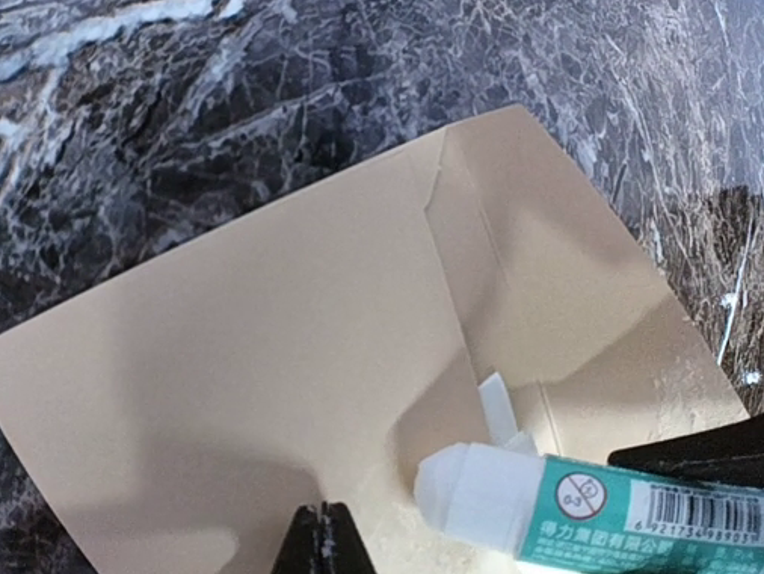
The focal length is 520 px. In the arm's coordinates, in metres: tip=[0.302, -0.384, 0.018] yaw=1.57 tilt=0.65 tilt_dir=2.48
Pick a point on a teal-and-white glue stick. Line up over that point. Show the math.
Teal-and-white glue stick: at (583, 518)
Where the gripper would land: (313, 516)
Error right in the picture ~ 0.037 m
Error up in the picture ~ 0.003 m
Picture right, in the arm's axes = (cos(yaw), sin(yaw)) = (cos(1.57), sin(1.57)) = (0.001, 1.000)
Picture up, in the arm's axes = (-sin(yaw), cos(yaw)) = (-1.000, 0.001)
Move = error right * picture right + error up * picture up = 0.037 * (0.001, 1.000) + 0.003 * (-1.000, 0.001) = (-0.003, 0.037) m
New position = tip + move = (0.302, -0.384) + (-0.003, 0.037) = (0.299, -0.347) m
Length of the move = sqrt((-0.003)**2 + 0.037**2) = 0.037 m
Lined up before the move (within 0.02 m)? 0.037 >= 0.02, so no
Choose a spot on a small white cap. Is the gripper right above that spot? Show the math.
Small white cap: at (476, 490)
Where the gripper would land: (313, 516)
Error right in the picture ~ 0.025 m
Error up in the picture ~ 0.007 m
Picture right, in the arm's axes = (cos(yaw), sin(yaw)) = (cos(1.57), sin(1.57)) = (0.001, 1.000)
Picture up, in the arm's axes = (-sin(yaw), cos(yaw)) = (-1.000, 0.001)
Move = error right * picture right + error up * picture up = 0.025 * (0.001, 1.000) + 0.007 * (-1.000, 0.001) = (-0.007, 0.025) m
New position = tip + move = (0.302, -0.384) + (-0.007, 0.025) = (0.295, -0.359) m
Length of the move = sqrt((-0.007)**2 + 0.025**2) = 0.026 m
Lined up (within 0.02 m)? 0.026 >= 0.02, so no
